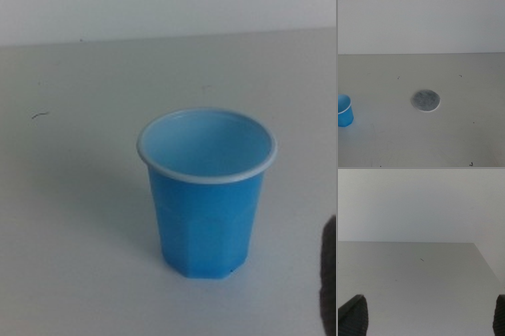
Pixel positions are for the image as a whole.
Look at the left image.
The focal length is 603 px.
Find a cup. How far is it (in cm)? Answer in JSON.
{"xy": [207, 199], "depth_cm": 30.1}
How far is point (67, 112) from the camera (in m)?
0.52
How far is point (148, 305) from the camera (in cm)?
32.7
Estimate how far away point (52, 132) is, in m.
0.49
